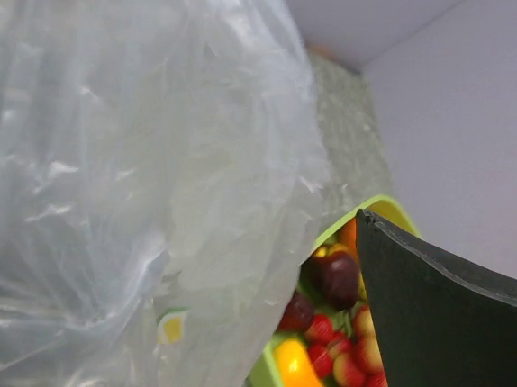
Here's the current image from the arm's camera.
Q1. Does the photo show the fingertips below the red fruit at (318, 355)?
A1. Nope.

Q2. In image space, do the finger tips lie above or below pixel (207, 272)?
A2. Above.

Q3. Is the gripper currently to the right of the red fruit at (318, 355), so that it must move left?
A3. Nope.

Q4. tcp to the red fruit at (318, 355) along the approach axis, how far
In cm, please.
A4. 4.4 cm.

